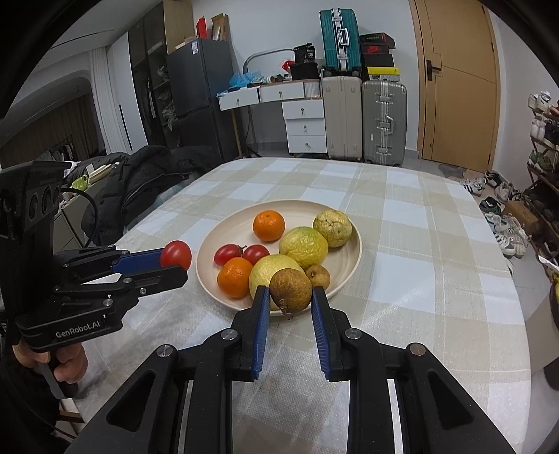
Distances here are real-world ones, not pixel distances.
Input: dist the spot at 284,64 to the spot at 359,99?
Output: 0.85 meters.
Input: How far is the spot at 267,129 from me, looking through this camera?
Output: 2.14 meters.
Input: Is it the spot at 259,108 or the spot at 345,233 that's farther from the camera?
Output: The spot at 259,108.
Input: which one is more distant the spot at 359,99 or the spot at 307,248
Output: The spot at 359,99.
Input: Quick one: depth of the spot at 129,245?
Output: 0.35 meters.
